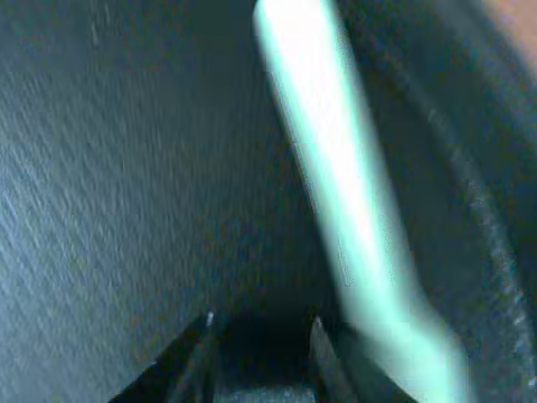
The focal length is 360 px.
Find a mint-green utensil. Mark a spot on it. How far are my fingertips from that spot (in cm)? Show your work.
Where the fingertips would meet: pixel (262, 333), depth ≈ 9.5 cm
Mint-green utensil: pixel (345, 190), depth ≈ 10.2 cm
Forward = object depth - fingertip depth = 10.2 - 9.5 = 0.7 cm
Right of the fingertips ≈ 2.3 cm
Down from the fingertips ≈ -3.7 cm
Distance = sqrt(forward^2 + right^2 + down^2) = sqrt(0.7^2 + 2.3^2 + (-3.7)^2) = 4.4 cm
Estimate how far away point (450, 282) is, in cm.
10.6
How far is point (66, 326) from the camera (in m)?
0.10
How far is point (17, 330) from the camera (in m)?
0.10
